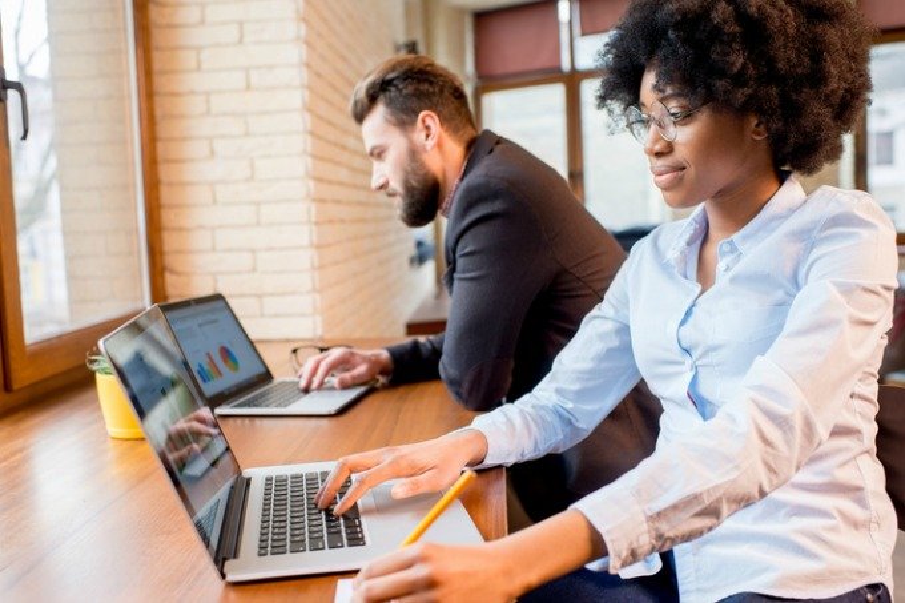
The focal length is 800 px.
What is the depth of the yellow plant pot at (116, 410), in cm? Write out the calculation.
Edges: (99, 372), (128, 439)
Actual size ~ 12.2 cm
Apparent size = sqrt((128 - 99)**2 + (439 - 372)**2) = 73 px
Depth = focal length * actual size / apparent size = 800 * 12.2 / 73 = 133.7 cm
